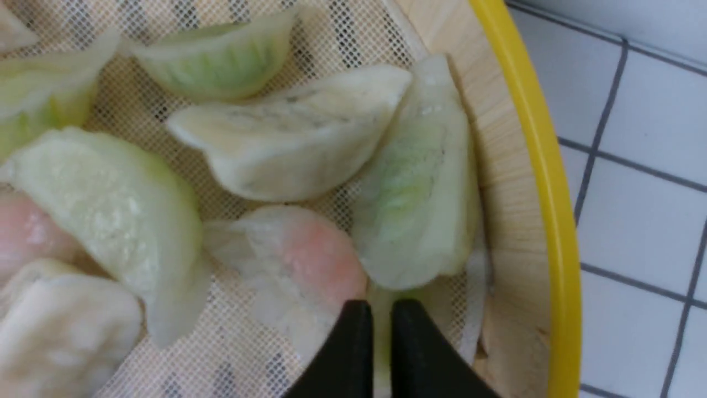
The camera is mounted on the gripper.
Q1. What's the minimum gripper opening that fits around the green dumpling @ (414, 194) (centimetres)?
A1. Just about 2.8 centimetres.

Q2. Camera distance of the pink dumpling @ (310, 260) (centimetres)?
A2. Approximately 12.2 centimetres.

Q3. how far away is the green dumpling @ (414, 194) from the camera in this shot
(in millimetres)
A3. About 119 millimetres.

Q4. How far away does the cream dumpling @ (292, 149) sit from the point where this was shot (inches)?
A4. 4.4 inches from the camera.

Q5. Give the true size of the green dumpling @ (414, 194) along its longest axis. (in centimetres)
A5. Best guess, 5.7 centimetres.

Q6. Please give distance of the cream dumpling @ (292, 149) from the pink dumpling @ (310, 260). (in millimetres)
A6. It comes to 28 millimetres.

